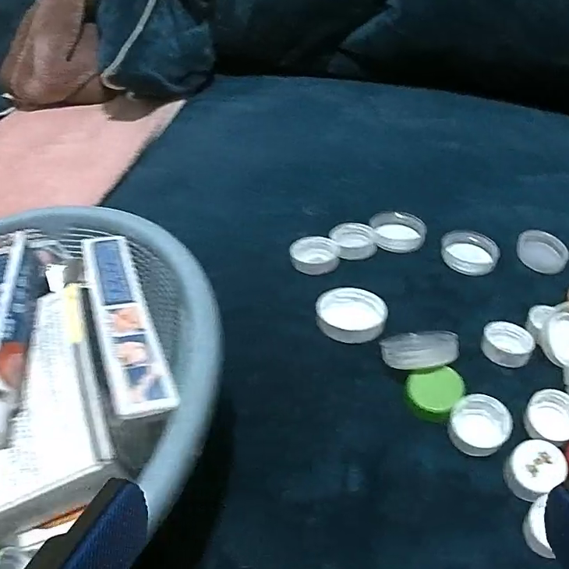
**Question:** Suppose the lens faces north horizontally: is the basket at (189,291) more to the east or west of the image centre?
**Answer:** west

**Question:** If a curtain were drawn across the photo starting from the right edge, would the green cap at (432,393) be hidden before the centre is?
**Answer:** yes

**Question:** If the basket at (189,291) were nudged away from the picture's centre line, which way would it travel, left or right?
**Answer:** left

